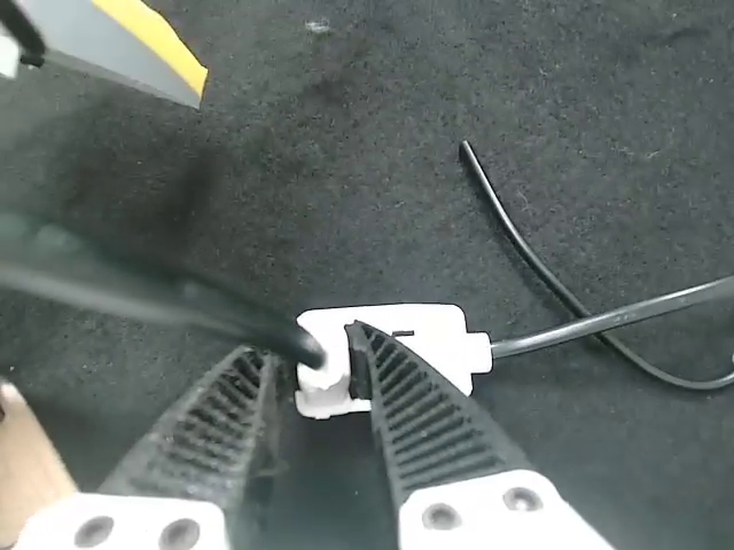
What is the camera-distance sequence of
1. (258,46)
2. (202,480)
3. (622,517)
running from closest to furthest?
(202,480), (622,517), (258,46)

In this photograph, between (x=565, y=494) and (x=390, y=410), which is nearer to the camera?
(x=390, y=410)

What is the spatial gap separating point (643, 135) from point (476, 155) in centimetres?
6.0

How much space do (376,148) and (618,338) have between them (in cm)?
10.2

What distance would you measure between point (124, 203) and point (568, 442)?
0.17 m

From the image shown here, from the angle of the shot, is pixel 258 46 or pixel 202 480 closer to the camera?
pixel 202 480

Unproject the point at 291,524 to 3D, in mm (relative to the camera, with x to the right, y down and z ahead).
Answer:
(-20, 75, 153)

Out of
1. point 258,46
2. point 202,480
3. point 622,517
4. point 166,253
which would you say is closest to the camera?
point 202,480

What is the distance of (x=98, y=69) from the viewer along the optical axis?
0.13m

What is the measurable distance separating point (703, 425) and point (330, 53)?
178 mm

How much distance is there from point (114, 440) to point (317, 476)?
0.06 meters

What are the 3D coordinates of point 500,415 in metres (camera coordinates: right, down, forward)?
(0.043, 0.046, 0.160)

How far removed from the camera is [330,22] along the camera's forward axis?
20.4 cm

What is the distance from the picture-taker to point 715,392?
0.16 meters

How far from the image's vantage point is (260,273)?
175mm

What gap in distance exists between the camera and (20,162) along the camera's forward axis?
0.19 meters

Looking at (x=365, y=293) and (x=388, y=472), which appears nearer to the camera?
(x=388, y=472)

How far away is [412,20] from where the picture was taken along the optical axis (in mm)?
203

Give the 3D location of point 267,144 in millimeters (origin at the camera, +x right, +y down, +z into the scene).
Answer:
(-34, -44, 189)

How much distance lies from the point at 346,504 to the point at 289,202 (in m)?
0.10

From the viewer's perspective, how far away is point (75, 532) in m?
0.07

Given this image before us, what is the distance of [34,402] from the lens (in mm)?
165

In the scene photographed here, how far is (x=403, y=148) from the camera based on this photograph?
187 mm
